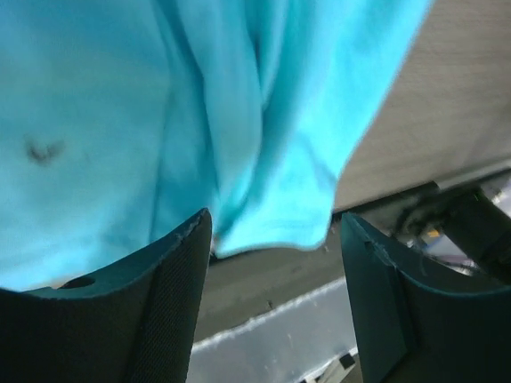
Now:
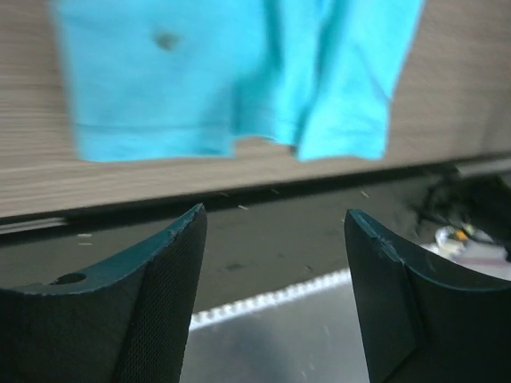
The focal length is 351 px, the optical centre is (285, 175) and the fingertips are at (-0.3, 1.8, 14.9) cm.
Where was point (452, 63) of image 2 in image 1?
[448, 91]
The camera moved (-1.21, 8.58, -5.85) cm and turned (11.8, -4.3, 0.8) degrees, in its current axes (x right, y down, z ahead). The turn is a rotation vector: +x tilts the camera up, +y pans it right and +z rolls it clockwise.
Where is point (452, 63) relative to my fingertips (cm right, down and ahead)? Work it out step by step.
In image 1: (448, 91)
Lens distortion: small
With the camera's turn undone = (448, 91) rotated by (-11.8, 4.3, -0.8) degrees = (475, 161)
Parallax in y = 161 - 63 = 98 px
Pixels from centre = 161 - 175 = -14 px
Depth = (focal length * move down - pixels from centre * move ahead) / parallax = (351 * 8.58 - (-14) * (-5.85)) / 98 = (3011.58 - 81.9) / 98 = 2929.68 / 98 = 29.9 cm
Right of the camera ~ 14.4 cm
Down from the camera ~ -9.6 cm
From the fingertips = (right, down, depth) - fingertips = (14.4, -9.6, 29.9) - (-0.3, 1.8, 14.9) = (14.7, -11.4, 15.0) cm
Is that point where the fingertips would close? no
